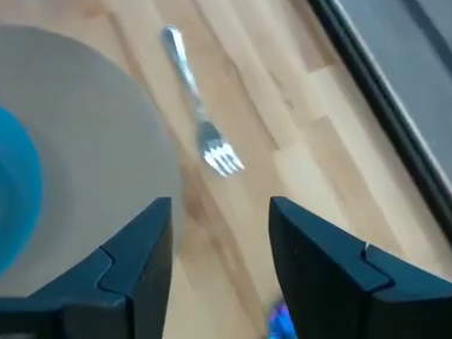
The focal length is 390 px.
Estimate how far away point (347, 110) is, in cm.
44.0
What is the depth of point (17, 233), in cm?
33.5
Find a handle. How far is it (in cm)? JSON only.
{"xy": [172, 36], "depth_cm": 43.7}
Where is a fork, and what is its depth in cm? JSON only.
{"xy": [216, 150], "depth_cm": 40.4}
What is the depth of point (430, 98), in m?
1.508
